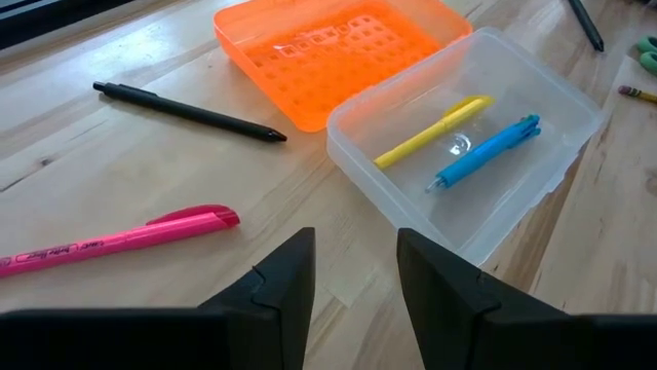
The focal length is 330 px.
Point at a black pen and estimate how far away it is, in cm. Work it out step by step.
Pixel: (124, 93)
Opposite edges: (93, 84), (286, 139)
Span in pixels = sqrt((286 - 93)**2 + (139 - 84)**2) = 201 px
Real span ~ 14.6 cm
Depth = focal length * real span / span in pixels = 330 * 14.6 / 201 = 24.0 cm
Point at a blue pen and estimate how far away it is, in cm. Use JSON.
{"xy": [516, 134], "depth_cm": 27.8}
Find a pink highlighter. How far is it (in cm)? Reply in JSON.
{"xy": [195, 221], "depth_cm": 19.6}
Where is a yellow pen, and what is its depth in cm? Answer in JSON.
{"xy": [473, 104], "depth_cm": 29.2}
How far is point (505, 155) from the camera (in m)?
0.281
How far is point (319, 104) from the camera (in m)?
0.272
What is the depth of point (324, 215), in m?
0.224
